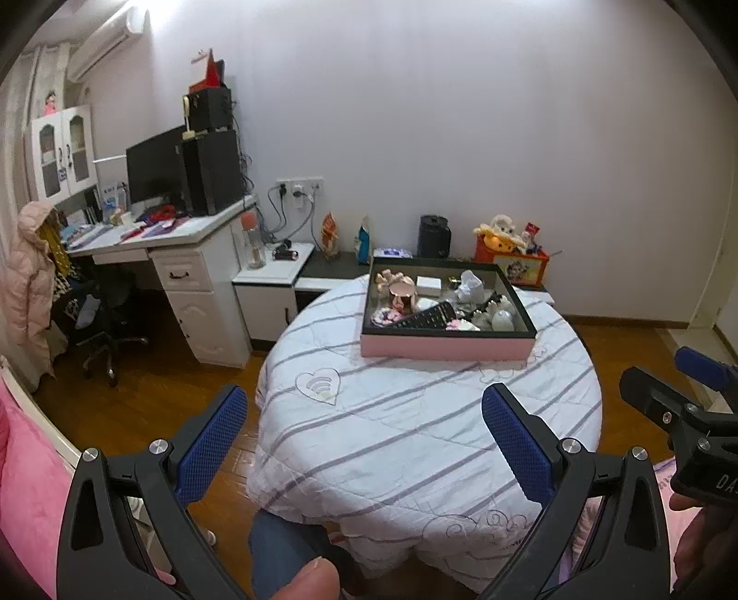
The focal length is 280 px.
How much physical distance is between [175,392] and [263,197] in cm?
110.4

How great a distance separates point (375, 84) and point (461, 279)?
100.9 cm

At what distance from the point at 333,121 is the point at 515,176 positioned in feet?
2.959

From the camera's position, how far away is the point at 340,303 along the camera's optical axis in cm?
55.0

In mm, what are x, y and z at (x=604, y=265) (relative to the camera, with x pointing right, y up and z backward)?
(1522, 236, -1286)

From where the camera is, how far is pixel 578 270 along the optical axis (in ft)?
4.409

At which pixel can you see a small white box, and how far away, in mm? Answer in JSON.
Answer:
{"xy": [429, 285], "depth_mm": 561}

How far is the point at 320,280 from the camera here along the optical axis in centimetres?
122.8

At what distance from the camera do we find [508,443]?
3.21 inches

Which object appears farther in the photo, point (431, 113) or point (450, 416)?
point (431, 113)

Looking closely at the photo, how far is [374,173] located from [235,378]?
3.930 ft

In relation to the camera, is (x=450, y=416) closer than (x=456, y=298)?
Yes

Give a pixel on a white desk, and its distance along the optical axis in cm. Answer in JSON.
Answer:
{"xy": [152, 245], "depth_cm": 93.1}

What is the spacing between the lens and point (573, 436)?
281 millimetres

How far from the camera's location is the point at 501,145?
106.5 centimetres

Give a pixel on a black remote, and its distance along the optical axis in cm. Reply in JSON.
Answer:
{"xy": [427, 317], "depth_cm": 46.9}

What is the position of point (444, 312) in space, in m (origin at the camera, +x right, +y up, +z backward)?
(0.144, -0.015, -0.483)

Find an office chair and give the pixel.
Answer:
(102, 319)

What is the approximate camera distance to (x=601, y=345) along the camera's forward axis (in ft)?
4.484

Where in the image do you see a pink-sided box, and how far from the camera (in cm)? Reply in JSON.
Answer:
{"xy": [445, 347], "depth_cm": 41.2}

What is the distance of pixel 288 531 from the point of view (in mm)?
301

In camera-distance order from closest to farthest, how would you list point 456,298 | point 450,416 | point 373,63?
1. point 450,416
2. point 456,298
3. point 373,63

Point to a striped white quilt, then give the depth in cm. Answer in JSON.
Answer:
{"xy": [415, 425], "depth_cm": 33.3}
